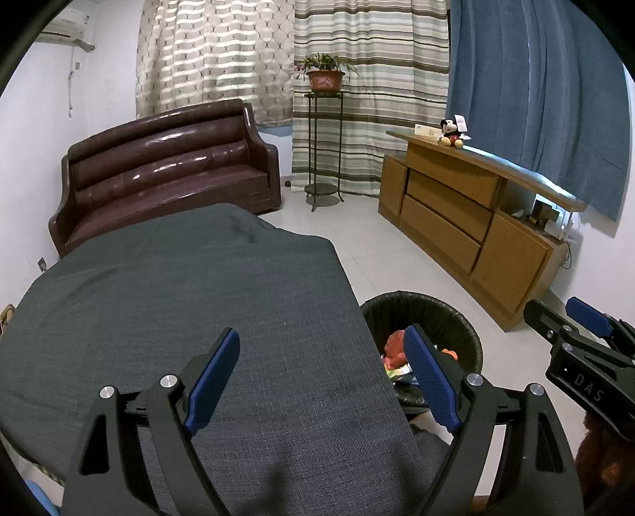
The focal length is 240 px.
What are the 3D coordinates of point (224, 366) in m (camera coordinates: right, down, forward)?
(-0.040, 0.041, 0.088)

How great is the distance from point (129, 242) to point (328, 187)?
171.0 cm

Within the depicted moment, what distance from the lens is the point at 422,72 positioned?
133.0 cm

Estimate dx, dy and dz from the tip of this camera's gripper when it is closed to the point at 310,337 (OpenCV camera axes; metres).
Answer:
(-0.012, 0.039, 0.117)

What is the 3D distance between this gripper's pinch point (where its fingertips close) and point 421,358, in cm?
5.8

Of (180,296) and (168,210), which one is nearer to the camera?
(180,296)

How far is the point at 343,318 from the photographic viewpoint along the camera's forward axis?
269 millimetres

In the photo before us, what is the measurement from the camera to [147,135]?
4.621ft

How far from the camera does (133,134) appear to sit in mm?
1318

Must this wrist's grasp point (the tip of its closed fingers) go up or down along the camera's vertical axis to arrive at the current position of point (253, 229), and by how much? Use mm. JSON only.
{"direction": "up", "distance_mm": 114}

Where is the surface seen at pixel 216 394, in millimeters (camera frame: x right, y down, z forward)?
(-40, 48, 77)

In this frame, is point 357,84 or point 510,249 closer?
point 510,249

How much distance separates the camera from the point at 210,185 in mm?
1507

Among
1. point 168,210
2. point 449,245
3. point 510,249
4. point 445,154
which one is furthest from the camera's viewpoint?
point 168,210

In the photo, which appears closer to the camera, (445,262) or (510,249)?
(510,249)

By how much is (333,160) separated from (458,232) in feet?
4.167

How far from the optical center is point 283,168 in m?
2.229

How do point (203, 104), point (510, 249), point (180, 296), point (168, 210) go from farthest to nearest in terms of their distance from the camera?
point (203, 104) > point (168, 210) > point (510, 249) > point (180, 296)

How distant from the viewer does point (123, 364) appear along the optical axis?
0.191 meters

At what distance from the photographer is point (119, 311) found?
25.5cm

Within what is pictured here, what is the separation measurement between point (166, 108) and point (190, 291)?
226.5 centimetres

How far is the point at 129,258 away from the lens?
37.6 cm

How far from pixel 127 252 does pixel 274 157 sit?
4.755ft

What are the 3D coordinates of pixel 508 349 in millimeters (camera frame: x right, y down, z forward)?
(840, 375, 813)

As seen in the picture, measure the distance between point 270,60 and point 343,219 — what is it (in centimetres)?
163.9

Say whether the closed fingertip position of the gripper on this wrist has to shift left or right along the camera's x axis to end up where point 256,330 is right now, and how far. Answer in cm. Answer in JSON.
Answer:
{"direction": "left", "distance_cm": 7.2}

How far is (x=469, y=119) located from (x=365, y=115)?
33.70 inches
